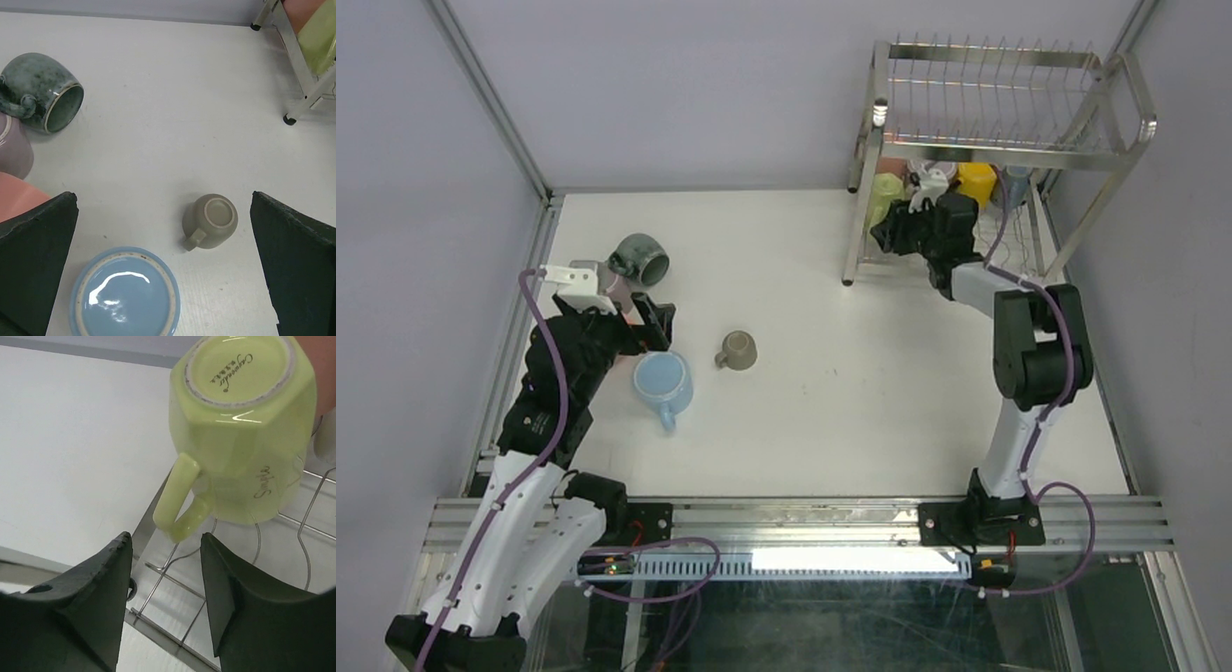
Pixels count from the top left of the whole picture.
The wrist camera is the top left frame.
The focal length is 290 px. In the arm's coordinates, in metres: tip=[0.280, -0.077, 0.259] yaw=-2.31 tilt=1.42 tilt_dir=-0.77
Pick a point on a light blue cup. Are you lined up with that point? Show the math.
Light blue cup: at (125, 292)
Spot straight below the gripper: (130, 260)
Gap right in the image ≈ -0.002 m
Gap up in the image ≈ -0.029 m
Image right, in the arm's axes = (cos(yaw), sin(yaw)) = (cos(-2.31), sin(-2.31)) = (-0.674, -0.739)
Image up, in the arm's axes = (-sin(yaw), cos(yaw)) = (0.739, -0.674)
Move = gap right × image right + gap up × image up = -0.002 × (-0.674, -0.739) + (-0.029) × (0.739, -0.674) = (-0.020, 0.021) m
New position = tip + move = (0.280, -0.077) + (-0.020, 0.021) = (0.260, -0.056) m
Distance to move = √((-0.020)² + 0.021²) = 0.029 m
Lined up (within 0.02 m)? 0.029 ≥ 0.02, so no
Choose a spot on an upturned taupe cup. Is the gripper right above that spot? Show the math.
Upturned taupe cup: at (210, 219)
Spot straight below the gripper: (130, 260)
Gap right in the image ≈ 0.097 m
Gap up in the image ≈ 0.061 m
Image right, in the arm's axes = (cos(yaw), sin(yaw)) = (cos(-2.31), sin(-2.31)) = (-0.674, -0.739)
Image up, in the arm's axes = (-sin(yaw), cos(yaw)) = (0.739, -0.674)
Move = gap right × image right + gap up × image up = 0.097 × (-0.674, -0.739) + 0.061 × (0.739, -0.674) = (-0.020, -0.113) m
New position = tip + move = (0.280, -0.077) + (-0.020, -0.113) = (0.260, -0.190) m
Distance to move = √((-0.020)² + (-0.113)²) = 0.115 m
Lined up (within 0.02 m)? 0.115 ≥ 0.02, so no
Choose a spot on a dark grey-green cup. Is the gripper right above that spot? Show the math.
Dark grey-green cup: at (39, 92)
Spot straight below the gripper: (130, 260)
Gap right in the image ≈ -0.125 m
Gap up in the image ≈ 0.186 m
Image right, in the arm's axes = (cos(yaw), sin(yaw)) = (cos(-2.31), sin(-2.31)) = (-0.674, -0.739)
Image up, in the arm's axes = (-sin(yaw), cos(yaw)) = (0.739, -0.674)
Move = gap right × image right + gap up × image up = -0.125 × (-0.674, -0.739) + 0.186 × (0.739, -0.674) = (0.222, -0.033) m
New position = tip + move = (0.280, -0.077) + (0.222, -0.033) = (0.502, -0.110) m
Distance to move = √(0.222² + (-0.033)²) = 0.224 m
Lined up (within 0.02 m)? 0.224 ≥ 0.02, so no
